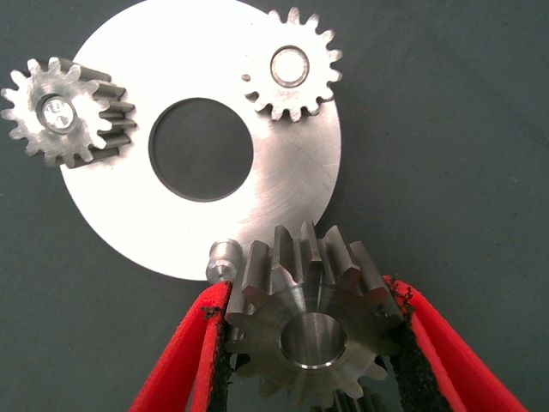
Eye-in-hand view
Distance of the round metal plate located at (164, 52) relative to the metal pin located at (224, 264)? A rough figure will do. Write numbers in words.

ten centimetres

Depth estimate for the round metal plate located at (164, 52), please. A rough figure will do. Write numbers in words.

fifteen centimetres

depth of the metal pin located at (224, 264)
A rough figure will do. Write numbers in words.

fifteen centimetres

